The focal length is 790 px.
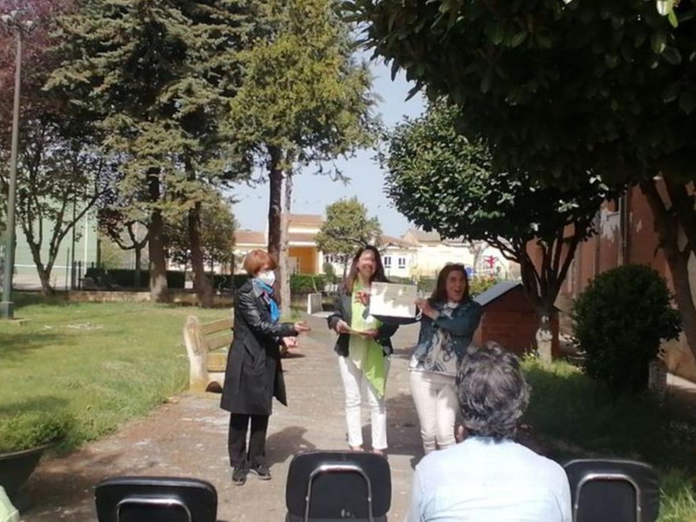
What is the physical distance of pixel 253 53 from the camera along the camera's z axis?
2329cm

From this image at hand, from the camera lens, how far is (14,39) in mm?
22541

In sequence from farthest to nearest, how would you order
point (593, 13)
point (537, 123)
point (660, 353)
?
point (660, 353), point (537, 123), point (593, 13)

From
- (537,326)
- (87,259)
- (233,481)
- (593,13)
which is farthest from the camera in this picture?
(87,259)

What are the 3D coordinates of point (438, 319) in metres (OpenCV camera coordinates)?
(0.64, 0.42, 5.59)

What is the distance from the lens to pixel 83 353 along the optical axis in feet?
43.7

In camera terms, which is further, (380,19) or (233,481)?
(233,481)

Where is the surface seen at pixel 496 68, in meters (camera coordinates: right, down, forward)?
(0.78, -1.01, 4.14)

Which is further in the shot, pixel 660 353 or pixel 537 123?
pixel 660 353

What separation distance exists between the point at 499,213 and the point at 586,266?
31.0ft

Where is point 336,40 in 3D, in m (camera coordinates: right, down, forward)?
(-0.32, -6.39, 23.02)

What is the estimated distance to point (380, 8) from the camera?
185 inches

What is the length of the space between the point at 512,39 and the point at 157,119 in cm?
2432

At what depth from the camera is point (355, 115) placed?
81.8 ft

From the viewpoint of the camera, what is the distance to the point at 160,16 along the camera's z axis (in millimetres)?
25729

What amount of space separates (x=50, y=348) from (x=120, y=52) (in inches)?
577

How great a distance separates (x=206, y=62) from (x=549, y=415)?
21.6 meters

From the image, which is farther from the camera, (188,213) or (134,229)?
(134,229)

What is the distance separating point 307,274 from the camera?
53881 millimetres

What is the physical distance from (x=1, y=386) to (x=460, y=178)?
252 inches

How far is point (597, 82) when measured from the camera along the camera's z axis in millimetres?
4086

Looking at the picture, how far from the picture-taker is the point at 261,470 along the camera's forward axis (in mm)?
6017

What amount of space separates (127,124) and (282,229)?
6.58 metres
